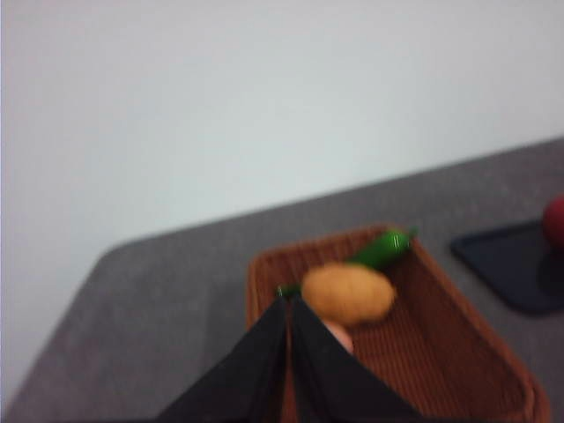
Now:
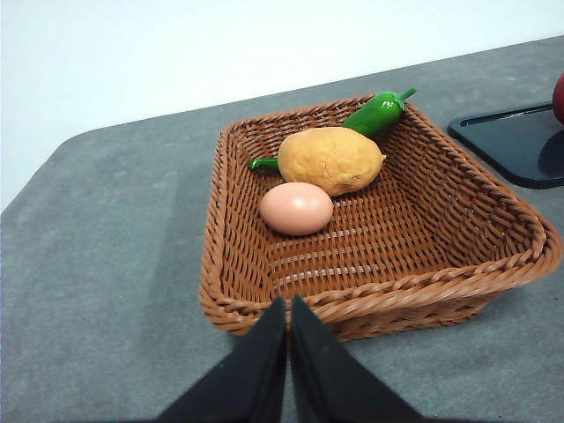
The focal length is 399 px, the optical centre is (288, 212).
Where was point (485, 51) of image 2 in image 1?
[479, 159]
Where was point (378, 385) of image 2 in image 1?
on the gripper
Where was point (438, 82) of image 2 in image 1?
[439, 193]
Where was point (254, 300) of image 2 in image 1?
out of view
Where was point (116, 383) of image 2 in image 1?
out of view
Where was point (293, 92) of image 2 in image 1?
[307, 201]
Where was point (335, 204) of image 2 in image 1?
[354, 337]
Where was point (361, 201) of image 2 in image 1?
[378, 333]
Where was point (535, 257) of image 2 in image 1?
[526, 420]
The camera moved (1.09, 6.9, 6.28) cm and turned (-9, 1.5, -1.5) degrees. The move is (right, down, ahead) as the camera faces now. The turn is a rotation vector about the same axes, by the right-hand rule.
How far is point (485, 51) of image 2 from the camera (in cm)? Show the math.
Same point in image 1: (479, 159)
Lens distortion: small
Without the rotation = (479, 159) rotated by (9, -1.5, 1.5) degrees = (474, 99)
Shift in y = 99 − 51 = 48 px
Pixels from centre = 99 − 212 = -113 px
Depth = (focal length × move down − pixels from centre × move ahead) / shift = (399 × 6.9 − (-113) × 6.28) / 48 = (2753.1 − (-709.64)) / 48 = 3462.74 / 48 = 72.1 cm
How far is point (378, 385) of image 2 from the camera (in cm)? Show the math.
Same point in image 1: it moves with the camera, so can't triangulate
Estimated depth ≈ 7.6 cm
